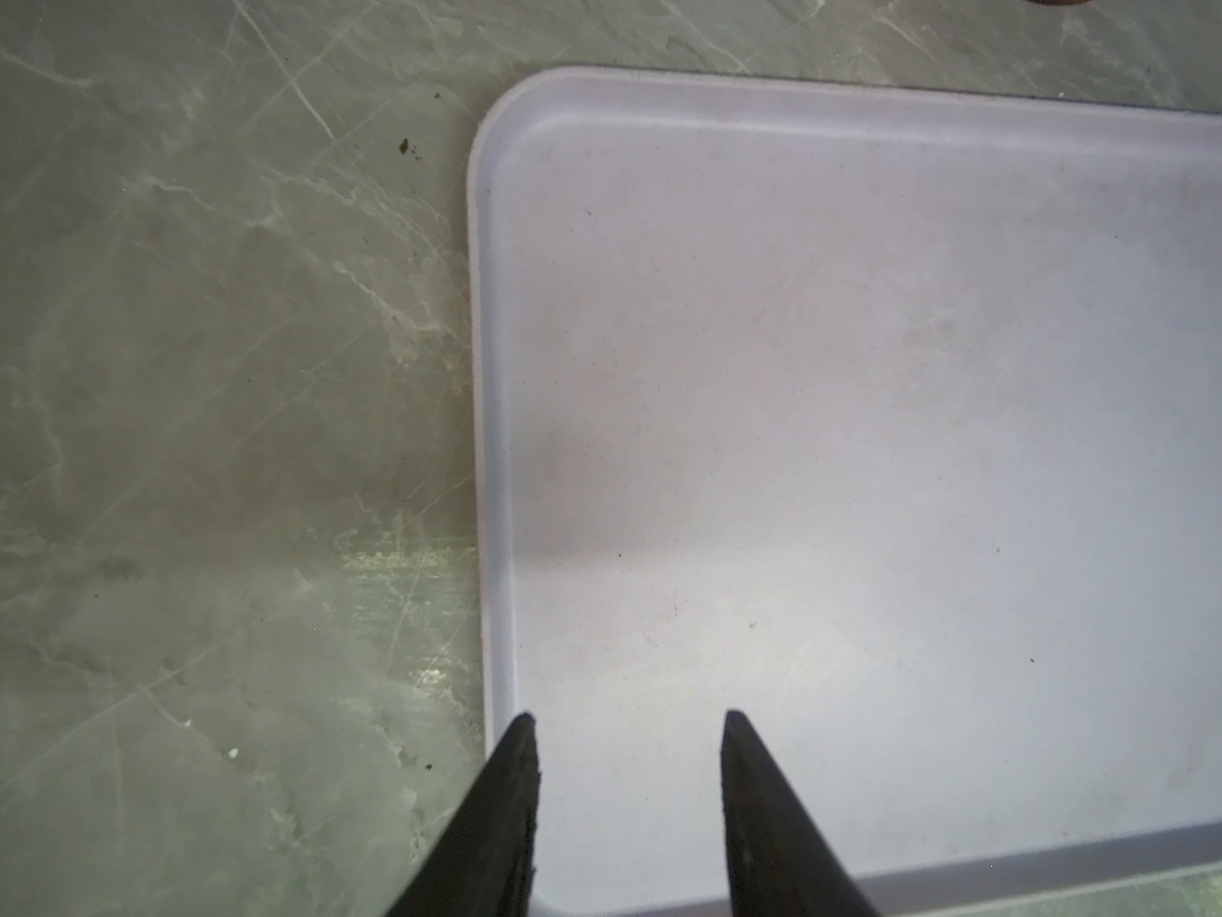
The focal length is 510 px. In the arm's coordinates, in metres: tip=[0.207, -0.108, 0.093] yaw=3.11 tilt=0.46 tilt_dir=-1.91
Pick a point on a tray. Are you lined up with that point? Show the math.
Tray: pixel (931, 374)
Where the gripper would land: (589, 605)
Error right in the image ≈ 0.126 m
Error up in the image ≈ 0.074 m
Image right, in the arm's axes = (cos(yaw), sin(yaw)) = (cos(3.11), sin(3.11)) = (-1.000, 0.032)
Image up, in the arm's axes = (-sin(yaw), cos(yaw)) = (-0.032, -1.000)
Move = error right * image right + error up * image up = 0.126 * (-1.000, 0.032) + 0.074 * (-0.032, -1.000) = (-0.128, -0.070) m
Goal = tip + move = (0.207, -0.108) + (-0.128, -0.070) = (0.079, -0.178) m
Length of the move = sqrt((-0.128)^2 + (-0.070)^2) = 0.146 m
Lined up (within 0.02 m)? 0.146 >= 0.02, so no
